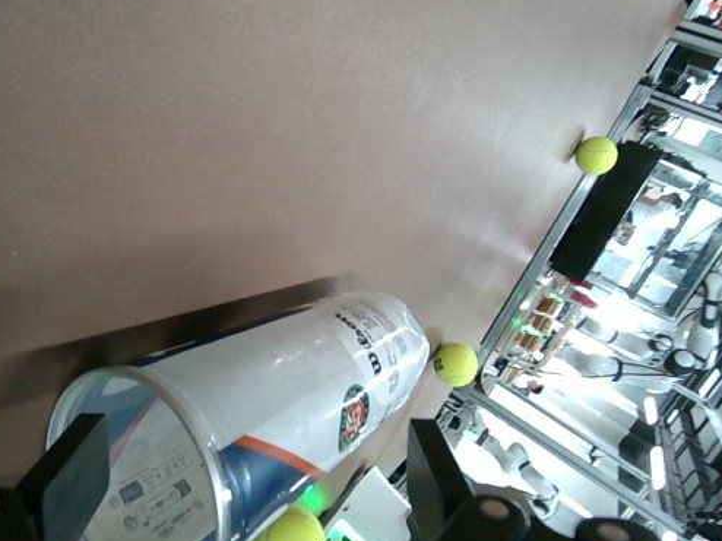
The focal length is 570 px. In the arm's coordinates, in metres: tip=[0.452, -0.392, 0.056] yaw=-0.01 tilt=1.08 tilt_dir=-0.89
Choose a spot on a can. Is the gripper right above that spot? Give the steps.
Can: pixel (228, 423)
Going straight down, the gripper lands at: (216, 419)
Gap right in the image ≈ 0.002 m
Gap up in the image ≈ -0.004 m
Image right, in the arm's axes = (cos(yaw), sin(yaw)) = (cos(-0.01), sin(-0.01)) = (1.000, -0.010)
Image up, in the arm's axes = (-sin(yaw), cos(yaw)) = (0.010, 1.000)
Move = gap right × image right + gap up × image up = 0.002 × (1.000, -0.010) + (-0.004) × (0.010, 1.000) = (0.002, -0.004) m
Goal = tip + move = (0.452, -0.392) + (0.002, -0.004) = (0.454, -0.396) m
Length of the move = √(0.002² + (-0.004)²) = 0.004 m
Lined up (within 0.02 m)? 0.004 < 0.02, so yes
